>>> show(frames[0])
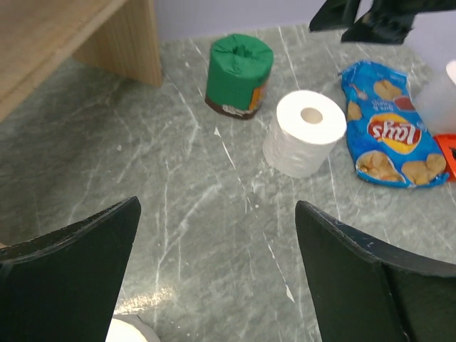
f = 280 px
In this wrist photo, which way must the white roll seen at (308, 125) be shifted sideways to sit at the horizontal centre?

left

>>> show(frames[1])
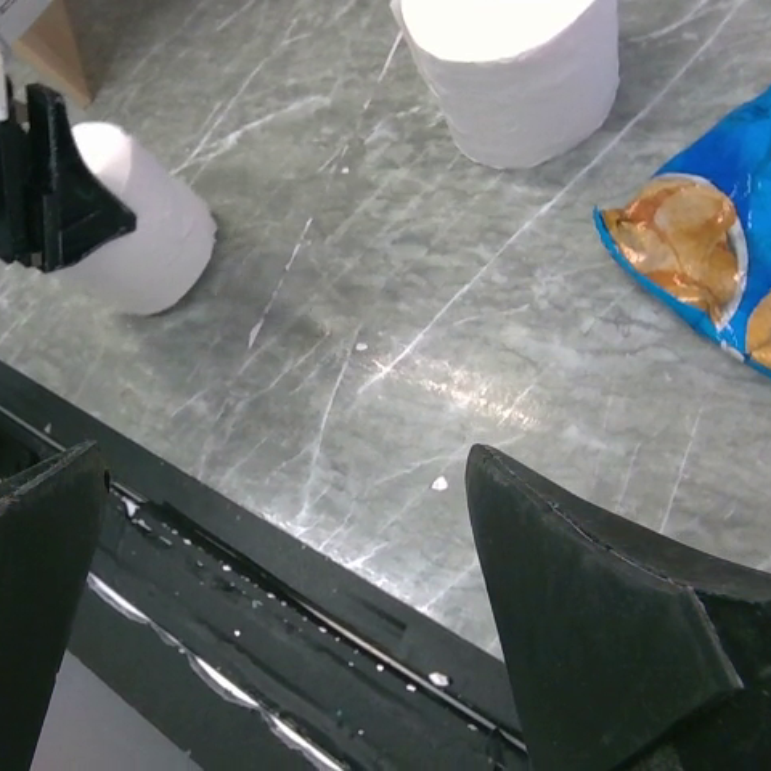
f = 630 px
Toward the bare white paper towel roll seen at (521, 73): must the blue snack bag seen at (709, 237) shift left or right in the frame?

left

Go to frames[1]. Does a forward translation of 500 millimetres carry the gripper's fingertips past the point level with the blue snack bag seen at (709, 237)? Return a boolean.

true

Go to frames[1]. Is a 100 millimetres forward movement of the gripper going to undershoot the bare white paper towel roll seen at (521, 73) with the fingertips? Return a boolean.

true

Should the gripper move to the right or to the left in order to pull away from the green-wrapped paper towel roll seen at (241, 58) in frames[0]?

left

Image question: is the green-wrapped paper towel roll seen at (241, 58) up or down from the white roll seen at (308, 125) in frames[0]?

up

